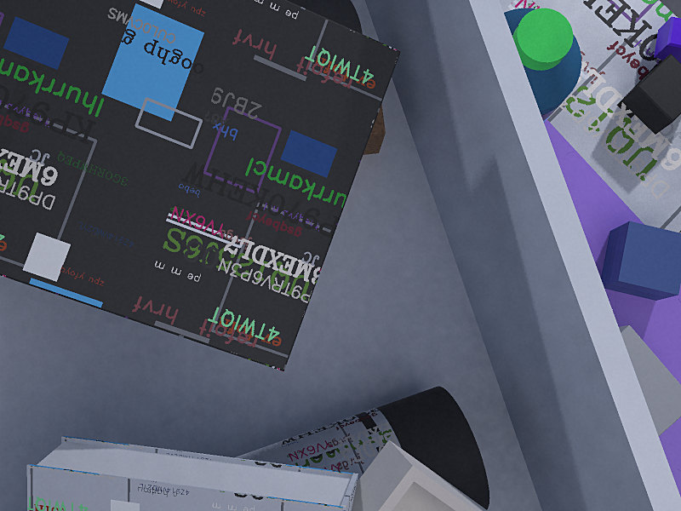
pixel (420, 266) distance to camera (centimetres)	61.1
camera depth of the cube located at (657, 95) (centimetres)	60.3
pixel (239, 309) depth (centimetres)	40.7
